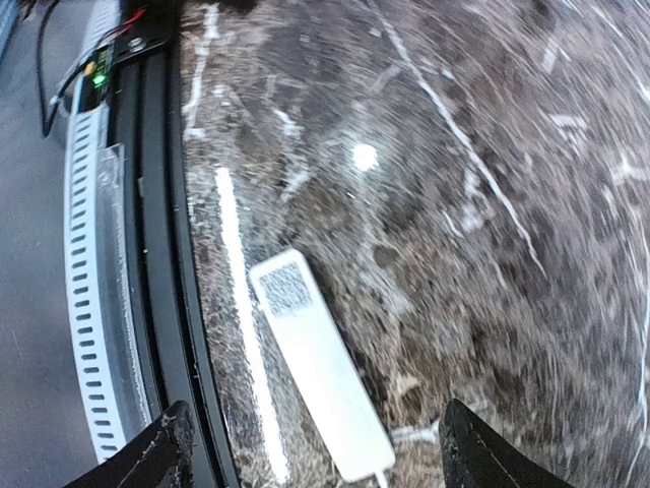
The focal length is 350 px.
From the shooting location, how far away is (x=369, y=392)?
8.23 inches

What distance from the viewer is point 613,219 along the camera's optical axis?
0.690 feet

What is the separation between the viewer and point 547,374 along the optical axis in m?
0.197

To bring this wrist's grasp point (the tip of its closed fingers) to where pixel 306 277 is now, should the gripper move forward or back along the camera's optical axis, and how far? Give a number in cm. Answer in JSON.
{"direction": "forward", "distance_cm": 11.1}

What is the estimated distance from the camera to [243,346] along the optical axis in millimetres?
222

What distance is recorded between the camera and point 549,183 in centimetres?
22.1

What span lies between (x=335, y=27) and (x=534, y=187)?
0.688 feet

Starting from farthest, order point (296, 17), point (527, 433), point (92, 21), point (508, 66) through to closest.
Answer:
point (92, 21) → point (296, 17) → point (508, 66) → point (527, 433)

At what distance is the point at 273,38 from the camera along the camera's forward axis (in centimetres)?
26.5

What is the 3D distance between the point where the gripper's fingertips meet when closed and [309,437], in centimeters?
13.6

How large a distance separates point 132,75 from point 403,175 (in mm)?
263

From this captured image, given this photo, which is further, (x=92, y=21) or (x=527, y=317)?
(x=92, y=21)

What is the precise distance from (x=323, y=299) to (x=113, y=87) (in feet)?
0.915

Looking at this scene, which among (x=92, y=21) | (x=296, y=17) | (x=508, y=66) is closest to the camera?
(x=508, y=66)

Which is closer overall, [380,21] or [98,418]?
[98,418]

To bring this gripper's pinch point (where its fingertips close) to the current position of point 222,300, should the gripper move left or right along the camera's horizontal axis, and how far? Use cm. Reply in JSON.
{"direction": "left", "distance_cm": 6.3}

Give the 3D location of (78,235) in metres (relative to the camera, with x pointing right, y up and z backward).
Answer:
(-0.198, 0.008, -0.245)

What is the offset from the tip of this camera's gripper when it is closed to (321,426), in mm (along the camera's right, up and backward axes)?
(3, -56, -95)

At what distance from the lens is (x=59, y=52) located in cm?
29.7

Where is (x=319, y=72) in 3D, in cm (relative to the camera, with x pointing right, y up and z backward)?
(0.3, 13.7, -25.4)

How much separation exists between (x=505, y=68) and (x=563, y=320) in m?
0.209

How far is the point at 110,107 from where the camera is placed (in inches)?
10.52

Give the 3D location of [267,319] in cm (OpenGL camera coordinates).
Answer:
(-3.1, -4.9, -22.4)

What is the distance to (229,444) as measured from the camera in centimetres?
21.0

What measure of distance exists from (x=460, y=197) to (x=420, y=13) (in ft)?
0.590

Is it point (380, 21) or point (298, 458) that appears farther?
point (380, 21)

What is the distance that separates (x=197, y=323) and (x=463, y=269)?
0.604ft
